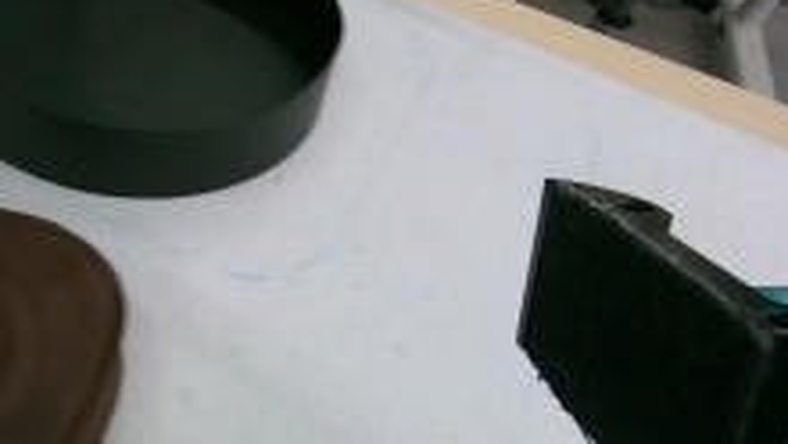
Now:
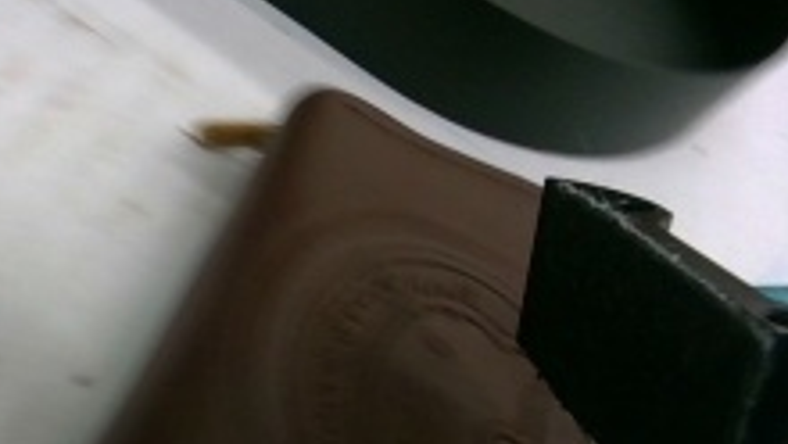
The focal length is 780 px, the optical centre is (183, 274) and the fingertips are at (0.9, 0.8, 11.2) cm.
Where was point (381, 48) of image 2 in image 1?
[16, 150]
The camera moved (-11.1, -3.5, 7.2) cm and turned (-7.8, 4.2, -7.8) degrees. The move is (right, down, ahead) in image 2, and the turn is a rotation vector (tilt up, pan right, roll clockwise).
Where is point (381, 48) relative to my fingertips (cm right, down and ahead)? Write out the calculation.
In image 1: (16, 150)
Lens distortion: small
With the camera's turn undone = (16, 150) rotated by (7.8, -4.2, 7.8) degrees = (-25, 8)
Shift in x = -25 - 381 = -406 px
Pixels from centre = -25 - 183 = -208 px
Depth = (focal length * move right - pixels from centre * move ahead) / shift = (780 * (-11.1) - (-208) * 7.2) / (-406) = (-8658 - (-1497.6)) / (-406) = -7160.4 / (-406) = 17.6 cm
Right of the camera = (x - centre x) * depth / focal length = (381 - 183) * 17.6 / 780 = 4.5 cm
Down from the camera = (y - centre y) * depth / focal length = (48 - 274) * 17.6 / 780 = -5.1 cm
Offset = (right, down, depth) - fingertips = (4.5, -5.1, 17.6) - (0.9, 0.8, 11.2) = (3.6, -5.9, 6.4) cm
Is that point where the fingertips would close? no
